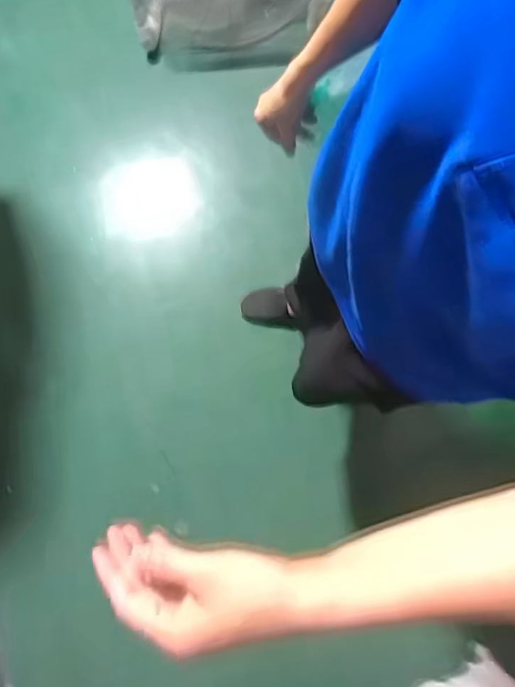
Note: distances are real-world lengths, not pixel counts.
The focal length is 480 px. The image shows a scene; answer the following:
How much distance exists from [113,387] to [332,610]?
114.5cm

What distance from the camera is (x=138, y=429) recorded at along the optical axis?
1.384 metres

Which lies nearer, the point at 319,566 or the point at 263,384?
the point at 319,566

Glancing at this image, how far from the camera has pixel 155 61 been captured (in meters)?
1.289

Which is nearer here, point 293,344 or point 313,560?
point 313,560

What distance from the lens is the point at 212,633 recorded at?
13.03 inches

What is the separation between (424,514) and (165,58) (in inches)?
54.54

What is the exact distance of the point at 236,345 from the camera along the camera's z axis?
148.8cm

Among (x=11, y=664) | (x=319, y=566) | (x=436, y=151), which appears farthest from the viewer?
(x=11, y=664)

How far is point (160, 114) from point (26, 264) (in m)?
0.596

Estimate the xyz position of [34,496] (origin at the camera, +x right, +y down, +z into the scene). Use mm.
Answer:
(-543, 353, 1228)

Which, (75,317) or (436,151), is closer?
(436,151)

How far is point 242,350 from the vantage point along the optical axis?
1.493 meters

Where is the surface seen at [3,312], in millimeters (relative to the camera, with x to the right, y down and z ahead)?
(-704, -91, 1289)

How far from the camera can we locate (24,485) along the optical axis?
4.012 ft

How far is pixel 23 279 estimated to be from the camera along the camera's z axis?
4.309ft

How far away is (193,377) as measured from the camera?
1456mm

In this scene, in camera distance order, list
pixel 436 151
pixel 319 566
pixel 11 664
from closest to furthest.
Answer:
1. pixel 436 151
2. pixel 319 566
3. pixel 11 664

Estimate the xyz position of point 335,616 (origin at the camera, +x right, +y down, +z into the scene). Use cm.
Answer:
(4.2, 15.2, 32.9)

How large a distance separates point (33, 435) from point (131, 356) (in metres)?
0.318

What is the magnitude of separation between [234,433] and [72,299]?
597 mm

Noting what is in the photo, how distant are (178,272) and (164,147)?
384mm

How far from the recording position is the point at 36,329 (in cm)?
131.7
